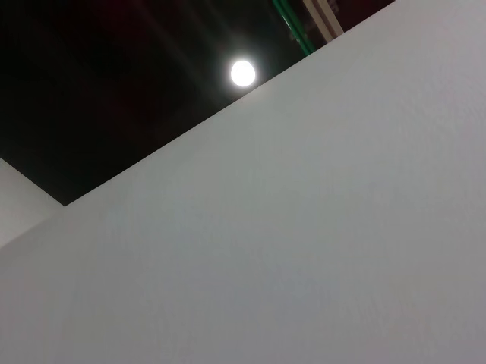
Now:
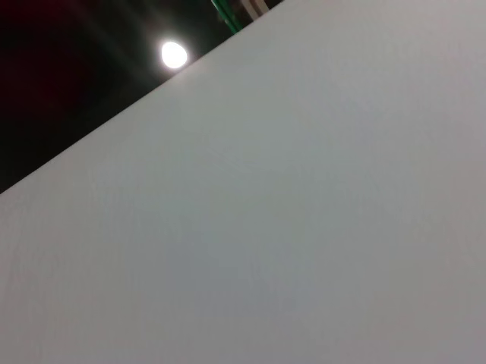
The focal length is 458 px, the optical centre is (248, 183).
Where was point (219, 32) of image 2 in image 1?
[290, 52]
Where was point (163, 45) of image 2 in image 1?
[234, 64]
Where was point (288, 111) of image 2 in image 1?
[367, 134]
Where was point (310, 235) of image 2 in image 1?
[391, 268]
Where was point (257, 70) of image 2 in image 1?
[333, 91]
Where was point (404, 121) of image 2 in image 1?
out of view
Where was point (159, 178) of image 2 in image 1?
[229, 196]
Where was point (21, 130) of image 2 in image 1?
[98, 141]
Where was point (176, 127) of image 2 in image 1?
[248, 145]
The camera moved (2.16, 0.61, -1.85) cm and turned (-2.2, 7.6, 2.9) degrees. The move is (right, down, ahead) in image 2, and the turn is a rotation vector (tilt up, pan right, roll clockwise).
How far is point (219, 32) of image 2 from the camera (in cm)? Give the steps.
Same point in image 1: (290, 52)
Lens distortion: small
Without the rotation = (290, 52) rotated by (2.2, -7.6, -2.9) degrees = (222, 33)
Disparity in x = 222 - 219 = 3 px, too small to triangulate
Estimated depth ≈ 365.6 cm
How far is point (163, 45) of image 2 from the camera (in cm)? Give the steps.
Same point in image 1: (234, 64)
Lens distortion: small
Without the rotation = (234, 64) rotated by (2.2, -7.6, -2.9) degrees = (165, 46)
Disparity in x = 165 - 163 = 2 px, too small to triangulate
Estimated depth ≈ 365.8 cm
